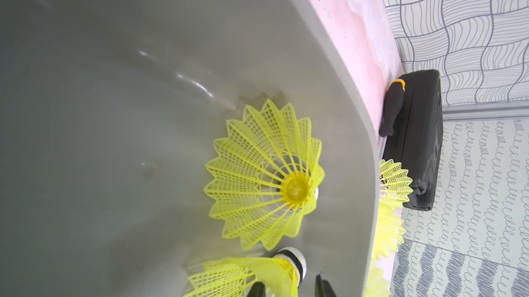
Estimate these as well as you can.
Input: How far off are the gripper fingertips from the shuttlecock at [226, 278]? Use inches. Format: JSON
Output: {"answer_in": 1.6}
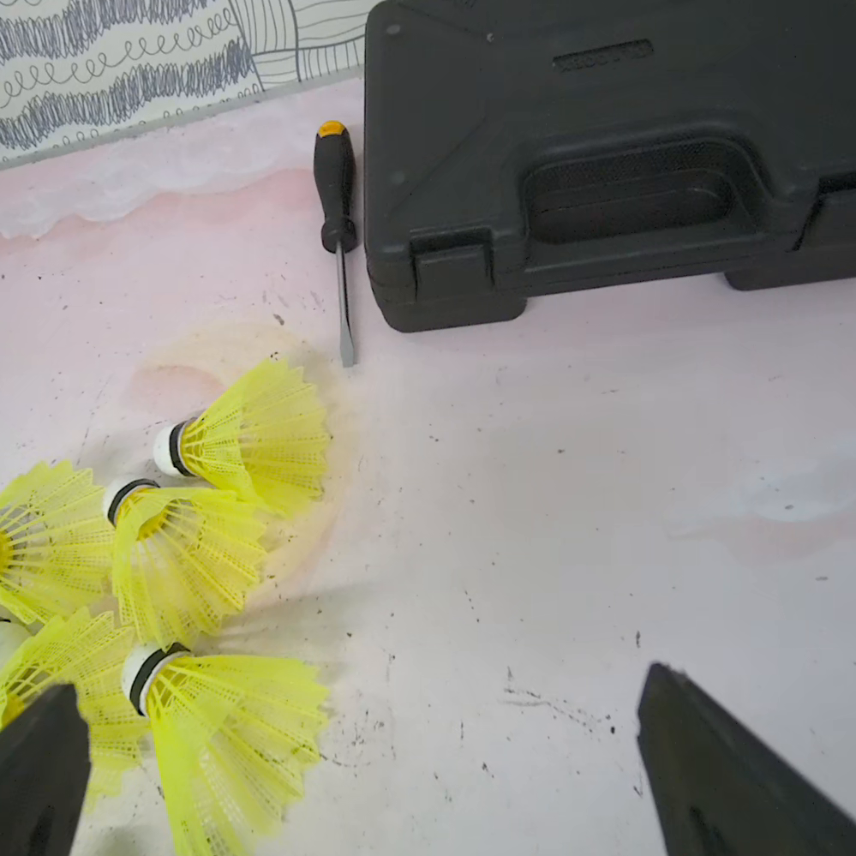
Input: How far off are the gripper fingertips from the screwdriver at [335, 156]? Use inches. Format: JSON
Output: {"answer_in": 11.9}
